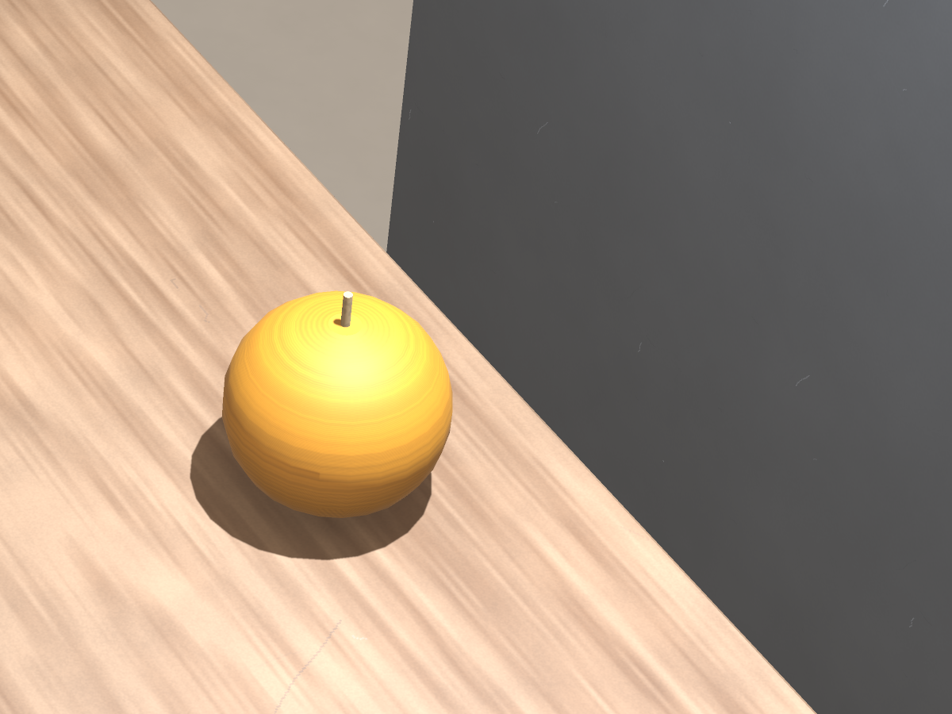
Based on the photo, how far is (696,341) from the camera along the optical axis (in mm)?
1044

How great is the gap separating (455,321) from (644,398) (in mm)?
126

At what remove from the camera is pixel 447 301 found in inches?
46.75

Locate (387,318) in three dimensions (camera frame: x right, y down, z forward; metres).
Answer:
(-0.023, -0.010, 0.793)

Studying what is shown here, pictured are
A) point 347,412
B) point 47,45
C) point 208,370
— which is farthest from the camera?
point 47,45

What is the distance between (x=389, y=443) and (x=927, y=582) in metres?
0.260

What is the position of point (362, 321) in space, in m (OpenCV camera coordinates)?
(-0.030, -0.009, 0.789)

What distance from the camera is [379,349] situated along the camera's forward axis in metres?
0.783

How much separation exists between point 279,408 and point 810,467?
0.283 metres

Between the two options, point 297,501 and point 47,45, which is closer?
point 297,501

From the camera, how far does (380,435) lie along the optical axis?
0.779m

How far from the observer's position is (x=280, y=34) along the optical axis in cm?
237.1

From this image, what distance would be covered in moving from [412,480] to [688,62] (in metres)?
0.256

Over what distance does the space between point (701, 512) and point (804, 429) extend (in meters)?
0.083

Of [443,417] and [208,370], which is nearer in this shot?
[443,417]

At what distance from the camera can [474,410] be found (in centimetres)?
85.2

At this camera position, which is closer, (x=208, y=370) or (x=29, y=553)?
(x=29, y=553)

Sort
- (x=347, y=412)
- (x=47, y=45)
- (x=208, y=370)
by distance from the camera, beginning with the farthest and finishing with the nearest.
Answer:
(x=47, y=45)
(x=208, y=370)
(x=347, y=412)

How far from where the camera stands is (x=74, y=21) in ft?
3.191

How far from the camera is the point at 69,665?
2.507 feet

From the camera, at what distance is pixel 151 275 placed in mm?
882

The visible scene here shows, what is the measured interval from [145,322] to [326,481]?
0.109 meters

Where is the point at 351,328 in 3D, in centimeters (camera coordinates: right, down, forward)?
(-3.3, -0.8, 78.6)
